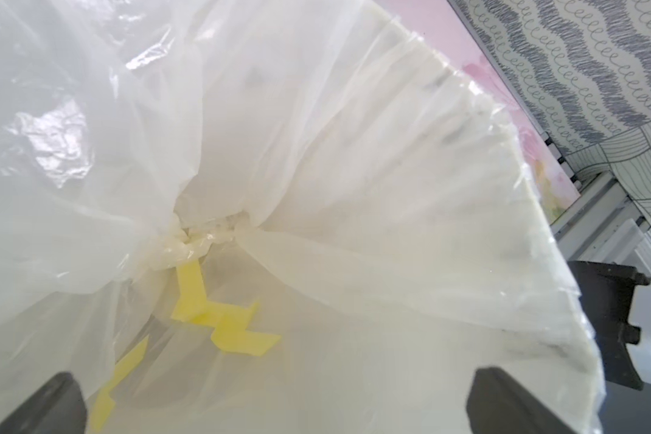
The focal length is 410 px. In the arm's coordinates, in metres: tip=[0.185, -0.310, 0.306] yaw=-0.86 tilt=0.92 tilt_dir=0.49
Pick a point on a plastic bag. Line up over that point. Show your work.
Plastic bag: at (133, 103)
Going straight down, the gripper lands at: (195, 369)
Error right in the image ~ -0.043 m
Error up in the image ~ 0.080 m
Image right, in the arm's axes = (cos(yaw), sin(yaw)) = (cos(-0.86), sin(-0.86)) = (0.652, -0.758)
Image up, in the arm's axes = (-sin(yaw), cos(yaw)) = (0.758, 0.652)
Move = error right * image right + error up * image up = -0.043 * (0.652, -0.758) + 0.080 * (0.758, 0.652) = (0.033, 0.085) m
Target = tip + move = (0.185, -0.310) + (0.033, 0.085) = (0.218, -0.225) m
Length of the move = sqrt(0.033**2 + 0.085**2) = 0.091 m
Already lined up (within 0.02 m)? 0.091 >= 0.02, so no
